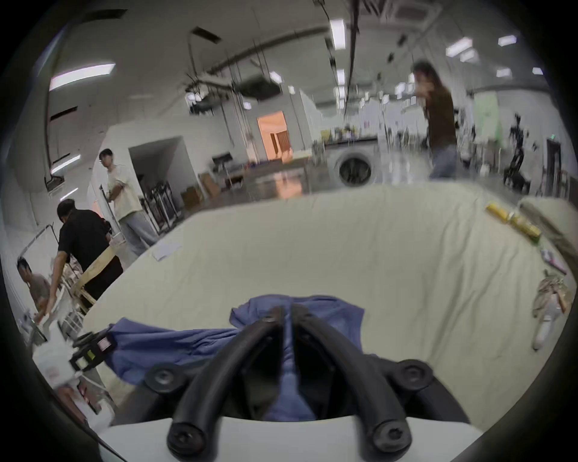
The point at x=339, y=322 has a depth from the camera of 10 inches.
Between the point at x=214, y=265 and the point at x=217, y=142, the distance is 252 inches.
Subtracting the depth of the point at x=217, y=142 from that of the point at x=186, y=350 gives -203 inches.
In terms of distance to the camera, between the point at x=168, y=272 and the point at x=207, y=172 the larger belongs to the point at x=207, y=172.
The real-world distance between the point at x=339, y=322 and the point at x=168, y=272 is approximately 24 inches.
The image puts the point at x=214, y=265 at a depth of 20 inches.
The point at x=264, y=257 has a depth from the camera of 19 inches.
